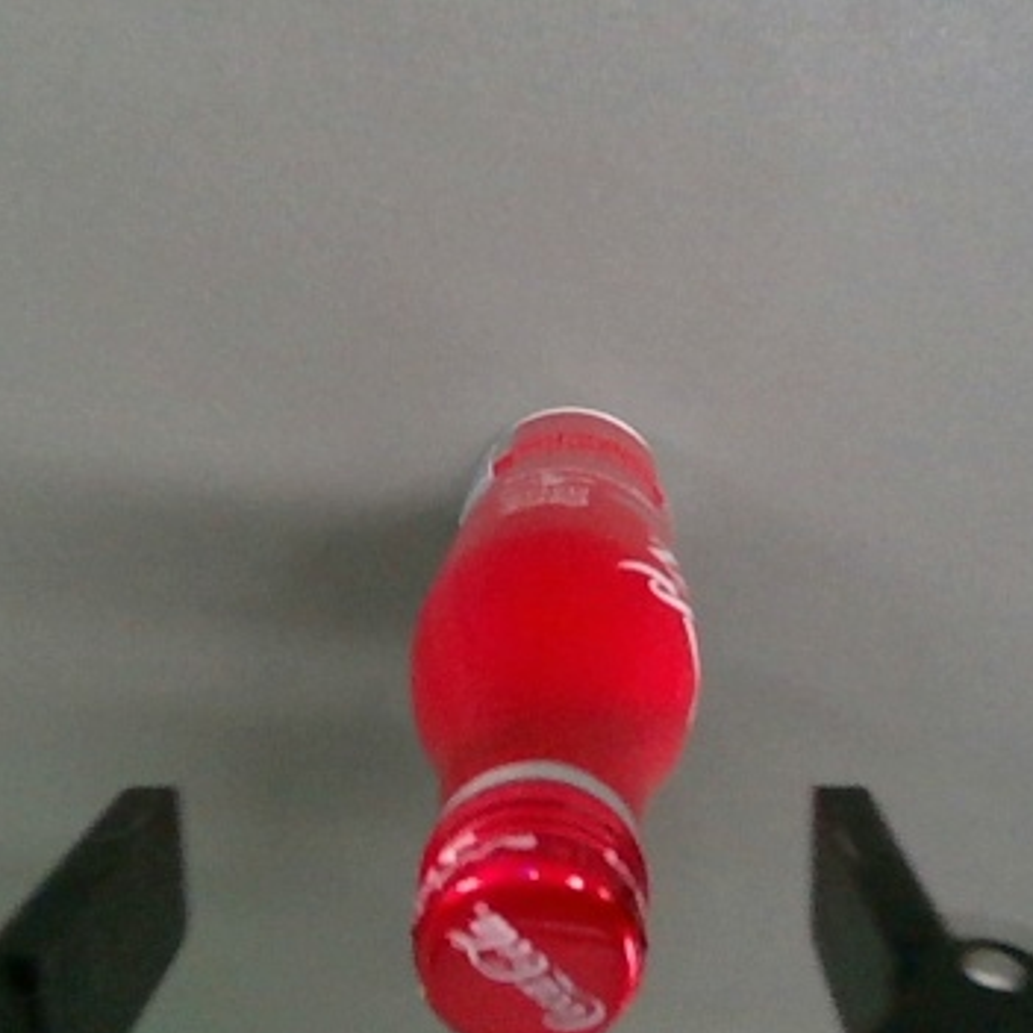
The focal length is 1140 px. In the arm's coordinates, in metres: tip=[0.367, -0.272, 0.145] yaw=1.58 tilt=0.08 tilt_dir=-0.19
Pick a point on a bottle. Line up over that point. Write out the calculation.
Bottle: pixel (557, 640)
Where the gripper would land: (483, 812)
Error right in the image ≈ 0.009 m
Error up in the image ≈ 0.009 m
Image right, in the arm's axes = (cos(yaw), sin(yaw)) = (cos(1.58), sin(1.58)) = (-0.009, 1.000)
Image up, in the arm's axes = (-sin(yaw), cos(yaw)) = (-1.000, -0.009)
Move = error right × image right + error up × image up = 0.009 × (-0.009, 1.000) + 0.009 × (-1.000, -0.009) = (-0.009, 0.009) m
Goal = tip + move = (0.367, -0.272) + (-0.009, 0.009) = (0.358, -0.263) m
Distance to move = √((-0.009)² + 0.009²) = 0.013 m
Lined up before moving (within 0.02 m)? 0.013 < 0.02, so yes
